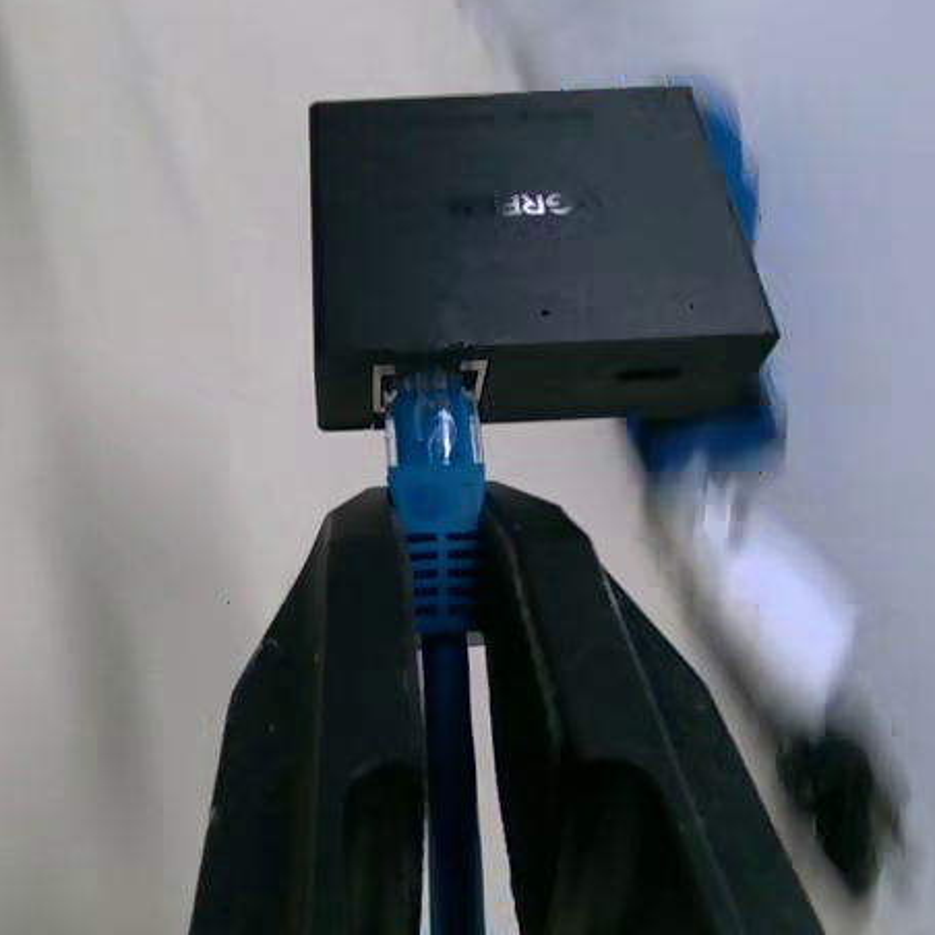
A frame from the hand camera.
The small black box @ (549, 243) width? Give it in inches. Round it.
~2 inches
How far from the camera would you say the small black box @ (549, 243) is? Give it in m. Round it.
~0.10 metres
